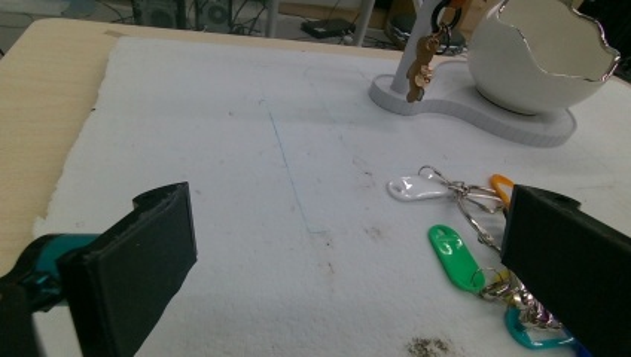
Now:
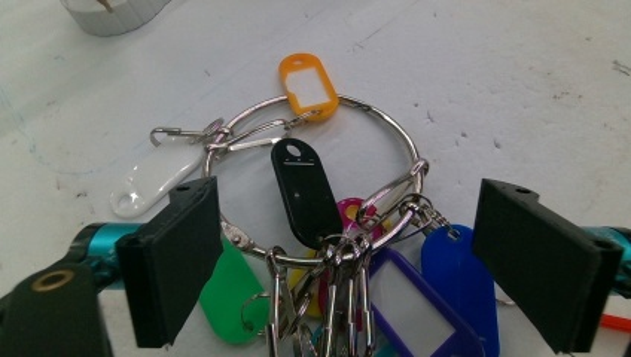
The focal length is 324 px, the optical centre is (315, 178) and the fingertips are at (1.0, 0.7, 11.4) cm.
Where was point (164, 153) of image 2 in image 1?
[423, 180]
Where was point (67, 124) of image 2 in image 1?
[361, 137]
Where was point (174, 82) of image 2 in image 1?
[427, 151]
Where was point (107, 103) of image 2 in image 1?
[386, 140]
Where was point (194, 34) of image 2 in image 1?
[438, 135]
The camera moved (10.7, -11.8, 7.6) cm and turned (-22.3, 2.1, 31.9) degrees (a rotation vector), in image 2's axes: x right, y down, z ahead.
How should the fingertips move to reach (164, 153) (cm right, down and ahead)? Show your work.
Match in image 1: (423, 180)
Lens distortion: small
Without the rotation = (423, 180) rotated by (22.3, -2.1, -31.9) degrees = (368, -8)
Disparity in x = 368 − 164 = 204 px
Pixels from centre = 368 − 315 = 53 px
Depth = (focal length × move right − pixels from centre × move ahead) ÷ disparity = (324 × 10.7 − 53 × 7.6) ÷ 204 = (3466.8 − 402.8) ÷ 204 = 3064 ÷ 204 = 15.0 cm
Right of the camera = (x − centre x) × depth ÷ focal length = (164 − 315) × 15.0 ÷ 324 = -7.0 cm
Down from the camera = (y − centre y) × depth ÷ focal length = (153 − 178) × 15.0 ÷ 324 = -1.2 cm
From the fingertips = (right, down, depth) − fingertips = (-7.0, -1.2, 15.0) − (1.0, 0.7, 11.4) = (-8.0, -1.9, 3.6) cm
Is that point where the fingertips would close? no
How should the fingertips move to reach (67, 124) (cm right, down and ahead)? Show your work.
Match in image 1: (361, 137)
Lens distortion: small
Without the rotation = (361, 137) rotated by (22.3, -2.1, -31.9) degrees = (285, -17)
Disparity in x = 285 − 67 = 218 px
Pixels from centre = 285 − 315 = -30 px
Depth = (focal length × move right − pixels from centre × move ahead) ÷ disparity = (324 × 10.7 − (-30) × 7.6) ÷ 218 = (3466.8 − (-228)) ÷ 218 = 3694.8 ÷ 218 = 16.9 cm
Right of the camera ≈ -13.1 cm
Down from the camera ≈ -2.9 cm
From the fingertips = (right, down, depth) − fingertips = (-13.1, -2.9, 16.9) − (1.0, 0.7, 11.4) = (-14.1, -3.6, 5.5) cm
Is that point where the fingertips would close? no
